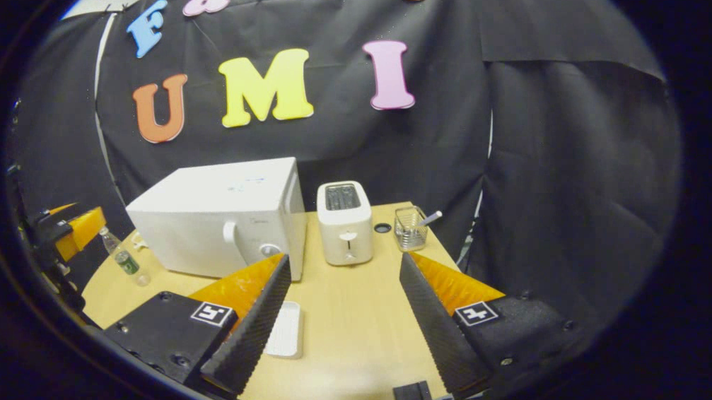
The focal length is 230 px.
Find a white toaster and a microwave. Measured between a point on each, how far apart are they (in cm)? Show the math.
White toaster: pixel (343, 204), depth ≈ 56.3 cm
Microwave: pixel (217, 216), depth ≈ 38.5 cm
Gap in the image plane ≈ 24.5 cm
Depth gap = 56.3 - 38.5 = 17.8 cm
Distance = sqrt(gap in the image plane^2 + depth gap^2) = sqrt(24.5^2 + 17.8^2) = 30.3 cm
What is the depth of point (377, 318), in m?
0.37
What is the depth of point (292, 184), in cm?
55.5
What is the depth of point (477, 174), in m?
0.89
